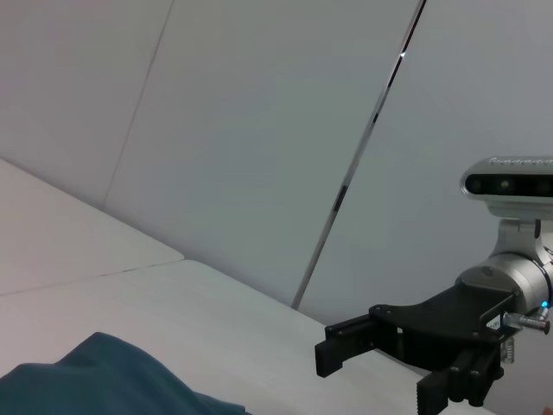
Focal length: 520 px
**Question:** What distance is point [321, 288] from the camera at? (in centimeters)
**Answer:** 81.2 cm

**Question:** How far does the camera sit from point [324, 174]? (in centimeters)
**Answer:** 80.1 cm

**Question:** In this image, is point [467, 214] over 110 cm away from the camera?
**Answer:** no

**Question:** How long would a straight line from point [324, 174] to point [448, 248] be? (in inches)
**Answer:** 8.2 in

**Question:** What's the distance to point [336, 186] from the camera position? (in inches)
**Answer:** 31.3 in

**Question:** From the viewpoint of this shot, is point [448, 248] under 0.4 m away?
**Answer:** no

